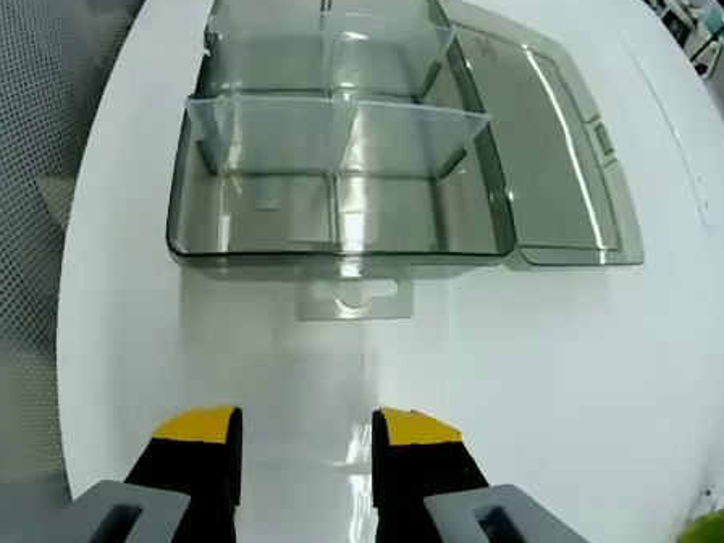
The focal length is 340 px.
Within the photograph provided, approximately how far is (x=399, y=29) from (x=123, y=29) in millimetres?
217

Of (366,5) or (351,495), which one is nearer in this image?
(351,495)

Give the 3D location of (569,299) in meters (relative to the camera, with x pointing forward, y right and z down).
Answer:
(0.170, 0.120, 0.017)

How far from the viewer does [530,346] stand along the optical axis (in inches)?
6.26

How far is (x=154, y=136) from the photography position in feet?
0.47

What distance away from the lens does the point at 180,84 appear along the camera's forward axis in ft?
0.50

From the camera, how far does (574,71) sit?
180 mm

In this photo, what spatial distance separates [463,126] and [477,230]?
0.136 ft

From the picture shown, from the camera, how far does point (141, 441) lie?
114mm

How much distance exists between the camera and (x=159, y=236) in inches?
5.29

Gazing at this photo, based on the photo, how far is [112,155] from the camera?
0.448 ft

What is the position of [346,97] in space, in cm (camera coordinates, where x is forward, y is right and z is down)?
(16.7, -0.6, -9.3)

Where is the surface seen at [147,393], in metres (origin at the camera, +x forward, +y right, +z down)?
(0.119, -0.090, 0.054)

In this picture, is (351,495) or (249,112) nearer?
(249,112)

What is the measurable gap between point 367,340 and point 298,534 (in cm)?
9.7

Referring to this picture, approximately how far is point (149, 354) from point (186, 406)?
1.09 inches

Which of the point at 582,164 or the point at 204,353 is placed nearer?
the point at 204,353

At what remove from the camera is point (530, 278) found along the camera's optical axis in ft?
0.55

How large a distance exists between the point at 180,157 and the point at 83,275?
0.282ft

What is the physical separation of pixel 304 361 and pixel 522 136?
15.3 centimetres

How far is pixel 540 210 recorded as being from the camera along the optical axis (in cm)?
14.6
